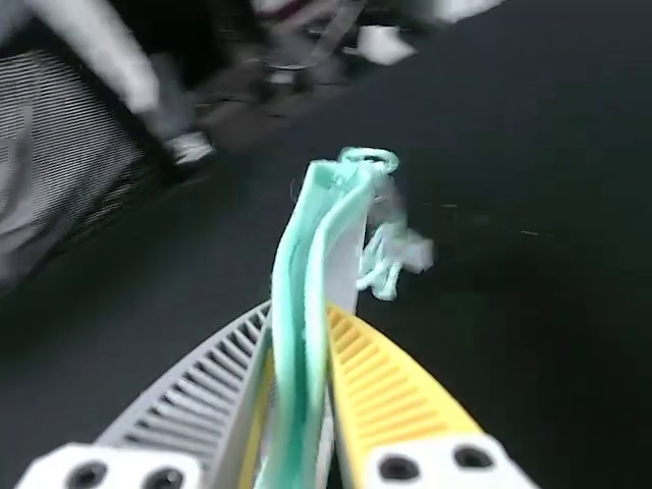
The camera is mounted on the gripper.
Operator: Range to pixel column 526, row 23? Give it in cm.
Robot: The depth is 32.4 centimetres.
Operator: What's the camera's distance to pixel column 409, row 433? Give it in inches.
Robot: Maybe 3.2 inches.
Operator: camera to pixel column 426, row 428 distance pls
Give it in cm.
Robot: Roughly 8.2 centimetres.
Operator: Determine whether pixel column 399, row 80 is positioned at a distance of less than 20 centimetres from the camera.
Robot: no
